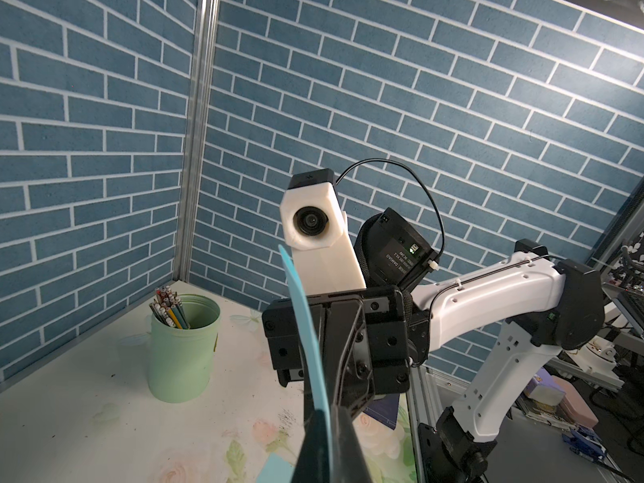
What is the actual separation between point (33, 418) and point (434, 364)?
0.84 metres

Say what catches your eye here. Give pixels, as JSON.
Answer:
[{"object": "paper", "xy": [306, 334]}]

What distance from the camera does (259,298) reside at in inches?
32.18

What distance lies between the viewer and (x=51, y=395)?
0.43m

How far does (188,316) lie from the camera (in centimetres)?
52.1

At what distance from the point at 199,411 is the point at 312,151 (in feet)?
1.84

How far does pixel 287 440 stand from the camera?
1.572 feet

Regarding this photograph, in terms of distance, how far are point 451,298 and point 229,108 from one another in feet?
2.10

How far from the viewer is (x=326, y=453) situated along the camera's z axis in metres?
0.07

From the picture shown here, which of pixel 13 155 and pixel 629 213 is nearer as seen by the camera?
pixel 13 155

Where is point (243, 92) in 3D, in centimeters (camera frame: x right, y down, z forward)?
(-18.4, -32.5, 66.4)

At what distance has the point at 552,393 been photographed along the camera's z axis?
0.72 meters

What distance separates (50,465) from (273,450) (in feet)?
1.00

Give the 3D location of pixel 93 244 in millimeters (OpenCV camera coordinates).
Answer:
(-440, 6, 537)

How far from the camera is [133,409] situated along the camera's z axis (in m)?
0.45

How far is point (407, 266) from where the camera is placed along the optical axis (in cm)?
23.8

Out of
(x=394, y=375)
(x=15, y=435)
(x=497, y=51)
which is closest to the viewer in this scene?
(x=394, y=375)

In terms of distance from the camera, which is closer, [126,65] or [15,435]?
[15,435]
